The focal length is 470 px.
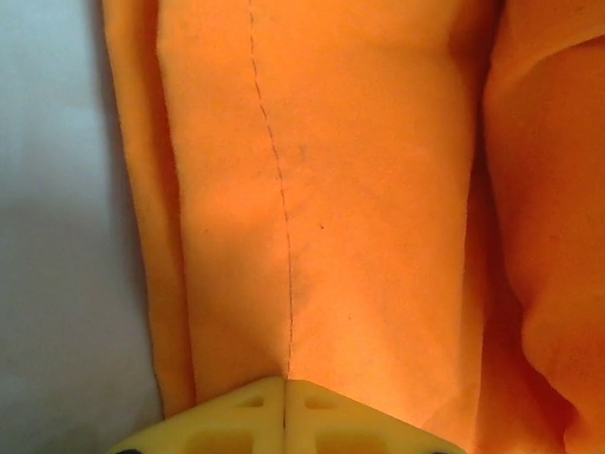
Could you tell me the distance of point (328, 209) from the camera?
101mm

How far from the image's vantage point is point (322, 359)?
0.101 metres

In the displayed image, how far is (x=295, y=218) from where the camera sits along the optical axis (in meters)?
0.092

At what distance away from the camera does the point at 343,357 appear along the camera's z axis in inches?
4.22

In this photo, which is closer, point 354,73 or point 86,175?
point 86,175

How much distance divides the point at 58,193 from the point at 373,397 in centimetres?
8.9

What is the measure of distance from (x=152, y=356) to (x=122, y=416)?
1.0 cm

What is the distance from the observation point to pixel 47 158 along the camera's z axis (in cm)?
6.3

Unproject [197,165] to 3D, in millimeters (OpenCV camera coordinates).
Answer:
(-17, -10, 74)

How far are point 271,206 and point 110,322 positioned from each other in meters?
0.034

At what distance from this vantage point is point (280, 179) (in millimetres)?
88

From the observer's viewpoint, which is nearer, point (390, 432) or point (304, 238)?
point (390, 432)

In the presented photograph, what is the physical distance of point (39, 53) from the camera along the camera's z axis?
0.061 m

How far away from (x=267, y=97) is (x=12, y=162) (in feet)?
0.141

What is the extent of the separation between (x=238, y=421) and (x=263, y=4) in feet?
0.231

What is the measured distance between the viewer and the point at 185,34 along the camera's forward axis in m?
0.071

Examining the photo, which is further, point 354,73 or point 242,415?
point 354,73

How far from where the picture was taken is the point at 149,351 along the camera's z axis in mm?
77

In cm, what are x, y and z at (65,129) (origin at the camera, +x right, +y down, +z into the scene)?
(-3.4, -1.4, 6.4)

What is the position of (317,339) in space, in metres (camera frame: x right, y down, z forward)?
(0.003, 0.024, 0.099)
